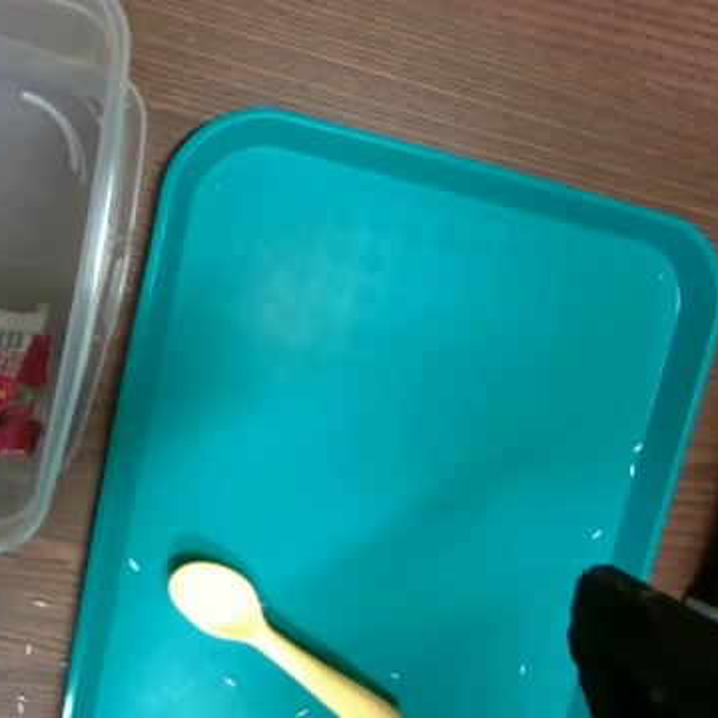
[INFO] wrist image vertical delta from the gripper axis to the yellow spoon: 0.17 m down
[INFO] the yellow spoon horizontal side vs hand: Left
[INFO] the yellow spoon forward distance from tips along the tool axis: 0.17 m
